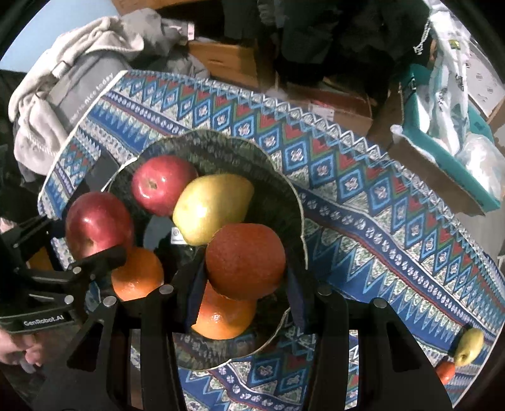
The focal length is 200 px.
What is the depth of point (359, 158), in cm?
18.7
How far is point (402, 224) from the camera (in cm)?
15.6
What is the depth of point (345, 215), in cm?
17.1
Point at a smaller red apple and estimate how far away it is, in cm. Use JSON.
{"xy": [158, 183], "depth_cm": 17.5}
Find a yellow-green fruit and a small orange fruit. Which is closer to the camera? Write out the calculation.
Yellow-green fruit: pixel (213, 201), depth ≈ 15.6 cm
Small orange fruit: pixel (223, 318), depth ≈ 12.9 cm
Compare the depths: 12.9 < 15.6
Closer to the camera: small orange fruit
